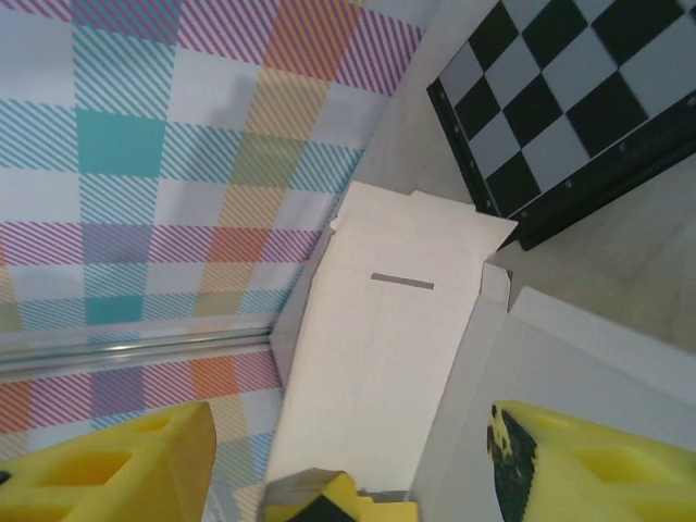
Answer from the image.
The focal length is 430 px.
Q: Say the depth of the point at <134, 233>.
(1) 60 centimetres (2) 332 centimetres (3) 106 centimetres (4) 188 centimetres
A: (1) 60 centimetres
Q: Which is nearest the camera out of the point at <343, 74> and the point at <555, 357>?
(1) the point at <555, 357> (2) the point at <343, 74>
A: (1) the point at <555, 357>
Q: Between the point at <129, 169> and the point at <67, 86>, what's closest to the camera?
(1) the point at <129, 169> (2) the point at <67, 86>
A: (2) the point at <67, 86>
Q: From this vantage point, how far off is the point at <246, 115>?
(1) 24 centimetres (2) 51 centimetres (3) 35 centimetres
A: (2) 51 centimetres
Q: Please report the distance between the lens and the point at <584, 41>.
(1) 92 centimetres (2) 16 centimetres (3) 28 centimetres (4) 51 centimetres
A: (3) 28 centimetres
